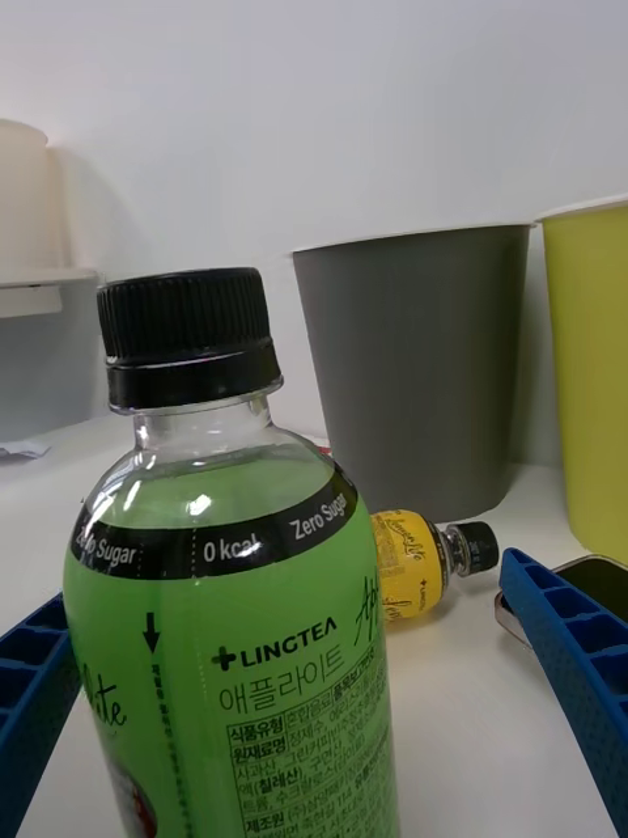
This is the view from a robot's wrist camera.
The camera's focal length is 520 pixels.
Q: Confirm or deny: the gray bin @ column 418, row 360 is wider than 7cm. Write 1 for yes and 0 for no.
A: 1
Q: Give me the depth of the light green bin @ column 597, row 365. [centimeters] Tell me briefly.
A: Close to 31.3cm.
Q: how far away is the gray bin @ column 418, row 360 from the camera in this shot
[centimeters] Tell me briefly.
A: Close to 38.1cm.
Q: the yellow-label plastic bottle @ column 407, row 574 vs the green-label plastic bottle @ column 236, row 614, which is further away
Answer in a sentence.
A: The yellow-label plastic bottle is the farther one.
